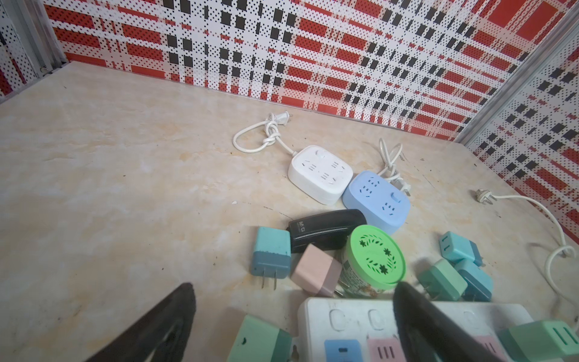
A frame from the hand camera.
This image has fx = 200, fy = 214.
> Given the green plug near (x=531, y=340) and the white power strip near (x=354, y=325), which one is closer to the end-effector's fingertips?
white power strip
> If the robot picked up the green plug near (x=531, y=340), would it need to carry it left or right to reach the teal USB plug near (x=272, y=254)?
left
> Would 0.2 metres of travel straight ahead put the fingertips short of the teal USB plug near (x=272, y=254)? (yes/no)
no
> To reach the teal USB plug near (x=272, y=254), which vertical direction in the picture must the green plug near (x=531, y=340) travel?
up
